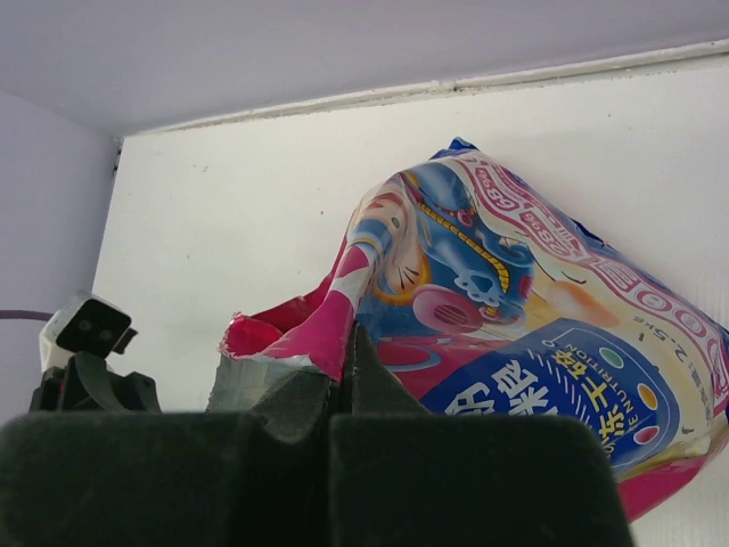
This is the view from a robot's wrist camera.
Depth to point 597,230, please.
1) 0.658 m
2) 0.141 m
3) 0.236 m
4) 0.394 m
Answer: 4
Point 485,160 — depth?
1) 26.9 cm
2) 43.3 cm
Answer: 2
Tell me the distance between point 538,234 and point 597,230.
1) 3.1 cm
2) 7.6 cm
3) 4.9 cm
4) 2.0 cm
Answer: 2
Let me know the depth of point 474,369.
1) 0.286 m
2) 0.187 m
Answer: 2
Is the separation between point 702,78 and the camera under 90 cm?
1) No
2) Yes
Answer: 2
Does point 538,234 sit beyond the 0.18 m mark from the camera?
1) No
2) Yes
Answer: 2
